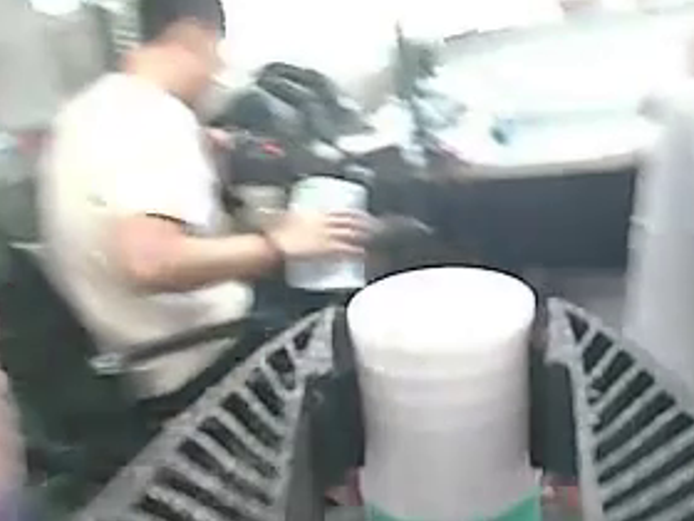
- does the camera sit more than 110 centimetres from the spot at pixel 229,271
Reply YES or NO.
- YES
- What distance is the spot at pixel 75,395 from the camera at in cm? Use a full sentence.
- The spot at pixel 75,395 has a depth from the camera of 175 centimetres.
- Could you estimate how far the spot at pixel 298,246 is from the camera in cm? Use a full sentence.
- The spot at pixel 298,246 has a depth from the camera of 171 centimetres.
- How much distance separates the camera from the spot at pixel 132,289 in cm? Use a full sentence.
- Seen from the camera, the spot at pixel 132,289 lies at a depth of 167 centimetres.
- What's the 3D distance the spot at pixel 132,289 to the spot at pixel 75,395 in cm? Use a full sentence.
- The straight-line distance between the spot at pixel 132,289 and the spot at pixel 75,395 is 20 centimetres.
